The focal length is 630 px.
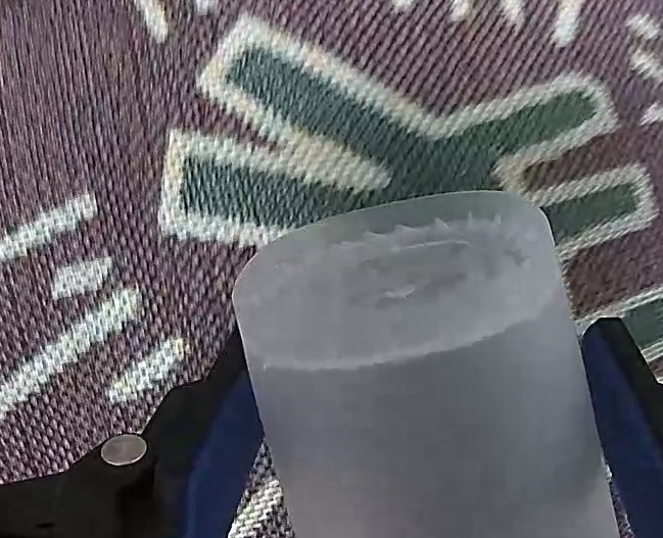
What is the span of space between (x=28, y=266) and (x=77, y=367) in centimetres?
3.3

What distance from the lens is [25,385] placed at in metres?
0.176

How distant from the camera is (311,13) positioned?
0.602 ft

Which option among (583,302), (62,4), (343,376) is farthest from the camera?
(583,302)

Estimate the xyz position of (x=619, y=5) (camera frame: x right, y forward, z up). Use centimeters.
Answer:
(10.3, 19.5, 9.4)

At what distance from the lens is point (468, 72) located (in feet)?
0.623

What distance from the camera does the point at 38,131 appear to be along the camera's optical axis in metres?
0.175

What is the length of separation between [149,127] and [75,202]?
3.2 centimetres

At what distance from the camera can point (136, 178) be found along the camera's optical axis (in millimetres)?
179

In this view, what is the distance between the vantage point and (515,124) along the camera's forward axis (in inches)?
7.55

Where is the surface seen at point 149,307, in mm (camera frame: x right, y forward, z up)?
(-53, 180, -12)

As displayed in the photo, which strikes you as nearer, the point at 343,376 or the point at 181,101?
the point at 343,376

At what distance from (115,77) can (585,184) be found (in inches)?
6.09

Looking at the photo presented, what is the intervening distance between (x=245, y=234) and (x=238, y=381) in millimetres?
80

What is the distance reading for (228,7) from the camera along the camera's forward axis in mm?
180

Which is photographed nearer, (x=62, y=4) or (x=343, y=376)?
(x=343, y=376)

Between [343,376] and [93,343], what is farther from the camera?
[93,343]

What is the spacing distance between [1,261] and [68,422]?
2.03 inches

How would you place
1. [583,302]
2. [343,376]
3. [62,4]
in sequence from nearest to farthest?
[343,376], [62,4], [583,302]

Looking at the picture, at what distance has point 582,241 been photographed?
0.195 meters

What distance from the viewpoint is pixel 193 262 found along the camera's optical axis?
0.594 ft

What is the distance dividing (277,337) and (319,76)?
0.106 meters

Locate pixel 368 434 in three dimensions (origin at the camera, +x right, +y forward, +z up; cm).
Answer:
(0.5, 9.6, -2.6)
